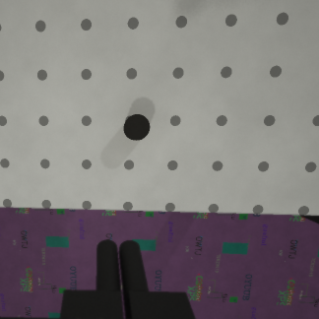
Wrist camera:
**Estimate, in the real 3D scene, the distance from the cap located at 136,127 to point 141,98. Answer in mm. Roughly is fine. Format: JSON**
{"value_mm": 42}

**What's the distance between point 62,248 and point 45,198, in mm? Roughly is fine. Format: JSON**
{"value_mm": 934}

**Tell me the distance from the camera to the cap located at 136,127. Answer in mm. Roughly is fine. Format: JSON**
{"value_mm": 293}

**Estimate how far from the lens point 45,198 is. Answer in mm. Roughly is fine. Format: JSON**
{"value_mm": 306}

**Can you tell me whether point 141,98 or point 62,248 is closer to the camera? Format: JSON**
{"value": "point 141,98"}

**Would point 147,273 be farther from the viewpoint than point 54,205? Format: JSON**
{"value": true}

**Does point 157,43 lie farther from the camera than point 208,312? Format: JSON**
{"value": false}

